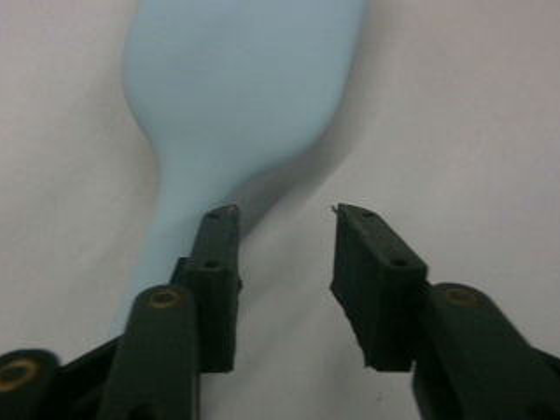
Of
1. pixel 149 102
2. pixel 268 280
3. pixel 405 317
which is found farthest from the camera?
pixel 268 280

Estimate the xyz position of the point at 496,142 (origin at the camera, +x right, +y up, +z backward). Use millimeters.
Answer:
(88, 27, -159)

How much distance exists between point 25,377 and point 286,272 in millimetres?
101

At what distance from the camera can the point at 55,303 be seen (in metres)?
0.14

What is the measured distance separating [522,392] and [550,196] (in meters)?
0.13

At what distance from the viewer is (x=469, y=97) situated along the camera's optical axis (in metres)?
0.16

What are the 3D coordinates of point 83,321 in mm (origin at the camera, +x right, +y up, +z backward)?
(-75, -42, -140)

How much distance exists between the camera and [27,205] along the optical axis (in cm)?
14.6

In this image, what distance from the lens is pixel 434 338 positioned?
67 millimetres

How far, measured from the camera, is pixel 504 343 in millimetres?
60

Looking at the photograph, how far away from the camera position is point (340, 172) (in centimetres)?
15.4

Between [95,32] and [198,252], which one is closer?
[198,252]

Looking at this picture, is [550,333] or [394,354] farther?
[550,333]

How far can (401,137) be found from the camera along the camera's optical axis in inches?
6.20

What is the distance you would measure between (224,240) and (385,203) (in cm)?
8.7

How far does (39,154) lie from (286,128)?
0.10m

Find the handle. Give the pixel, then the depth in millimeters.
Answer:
[175, 230], 101 millimeters

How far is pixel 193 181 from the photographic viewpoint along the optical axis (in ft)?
0.38
